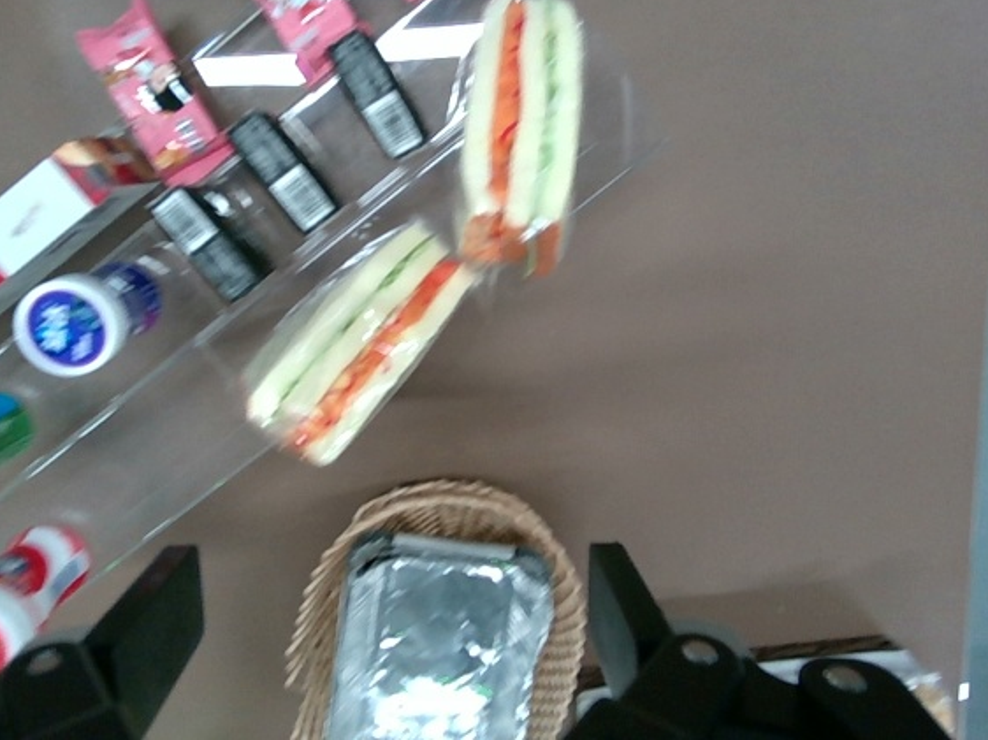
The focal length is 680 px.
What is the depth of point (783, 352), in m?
0.566
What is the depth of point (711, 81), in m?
0.518
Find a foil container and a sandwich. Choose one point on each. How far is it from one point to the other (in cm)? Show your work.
Foil container: at (440, 633), depth ≈ 53.2 cm
Sandwich: at (524, 125), depth ≈ 30.8 cm
Difference in the image plane ≈ 33.9 cm
Depth difference = 53.2 - 30.8 = 22.4 cm
Distance = sqrt(difference in the image plane^2 + depth difference^2) = sqrt(33.9^2 + 22.4^2) = 40.6 cm
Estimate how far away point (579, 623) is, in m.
0.540
